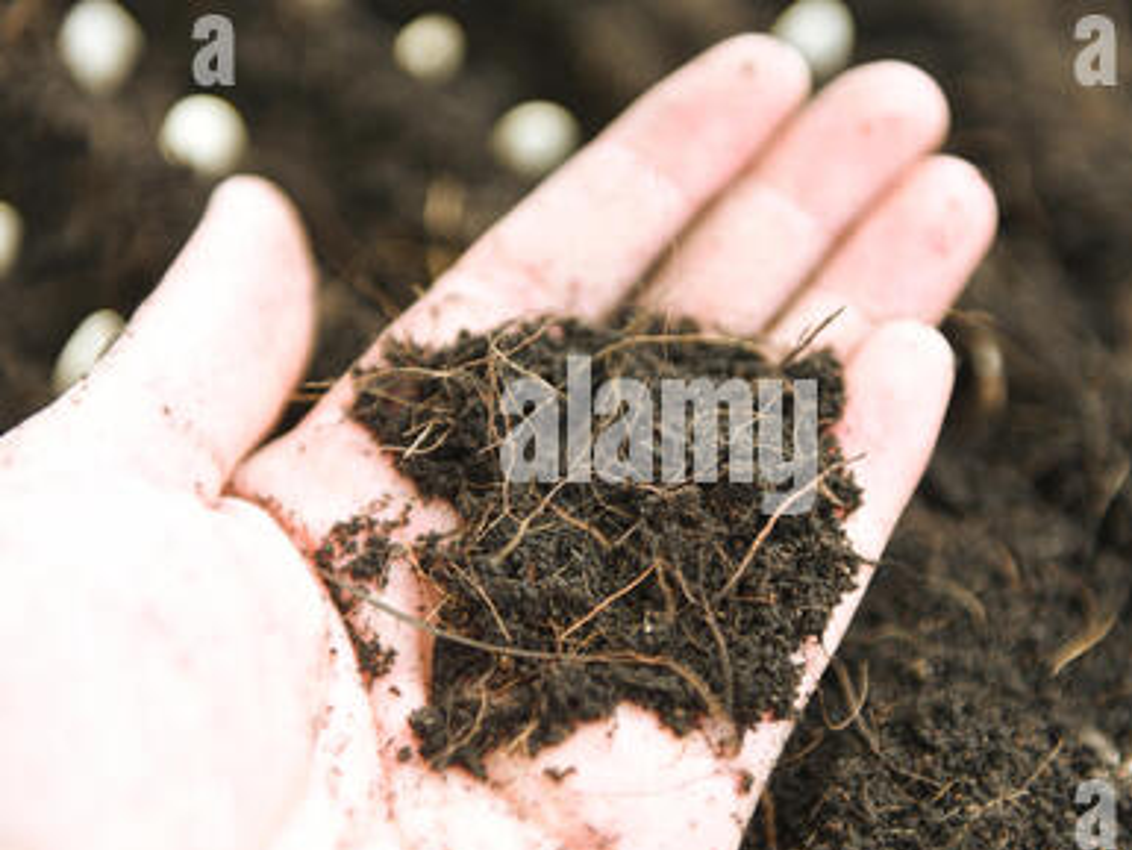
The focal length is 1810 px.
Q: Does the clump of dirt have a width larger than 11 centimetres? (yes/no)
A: No.
